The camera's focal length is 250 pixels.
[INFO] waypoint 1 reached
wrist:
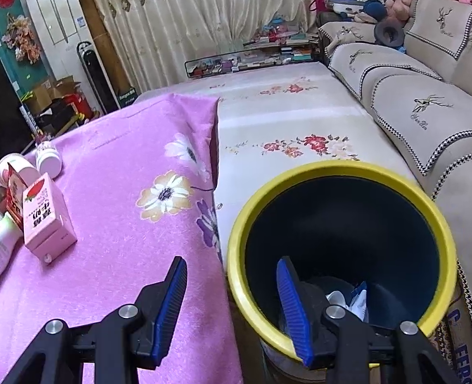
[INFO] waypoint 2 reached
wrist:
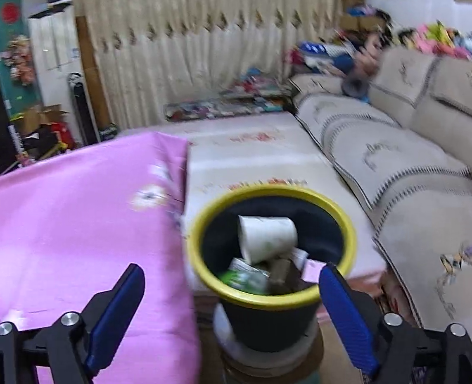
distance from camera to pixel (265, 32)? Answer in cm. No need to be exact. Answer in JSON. {"answer_cm": 237}
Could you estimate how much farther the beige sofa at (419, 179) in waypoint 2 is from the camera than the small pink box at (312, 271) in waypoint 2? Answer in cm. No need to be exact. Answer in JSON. {"answer_cm": 40}
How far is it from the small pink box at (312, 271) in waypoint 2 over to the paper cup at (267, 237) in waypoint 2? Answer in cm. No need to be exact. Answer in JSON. {"answer_cm": 9}
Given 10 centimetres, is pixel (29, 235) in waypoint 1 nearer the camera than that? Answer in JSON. {"answer": false}
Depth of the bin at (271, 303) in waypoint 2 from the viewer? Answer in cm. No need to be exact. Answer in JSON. {"answer_cm": 25}
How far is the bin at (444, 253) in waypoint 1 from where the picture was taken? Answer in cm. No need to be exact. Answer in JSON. {"answer_cm": 18}
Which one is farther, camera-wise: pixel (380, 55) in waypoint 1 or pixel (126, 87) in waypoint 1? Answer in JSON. {"answer": "pixel (126, 87) in waypoint 1"}
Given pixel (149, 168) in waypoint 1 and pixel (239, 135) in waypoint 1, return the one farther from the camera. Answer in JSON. {"answer": "pixel (239, 135) in waypoint 1"}
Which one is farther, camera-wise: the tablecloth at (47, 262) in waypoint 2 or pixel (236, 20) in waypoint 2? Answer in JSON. {"answer": "pixel (236, 20) in waypoint 2"}
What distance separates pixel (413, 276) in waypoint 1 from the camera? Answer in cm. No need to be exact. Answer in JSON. {"answer_cm": 23}
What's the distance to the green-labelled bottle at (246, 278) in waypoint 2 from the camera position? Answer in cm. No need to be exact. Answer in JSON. {"answer_cm": 37}
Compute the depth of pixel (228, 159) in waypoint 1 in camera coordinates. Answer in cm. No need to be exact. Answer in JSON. {"answer_cm": 118}
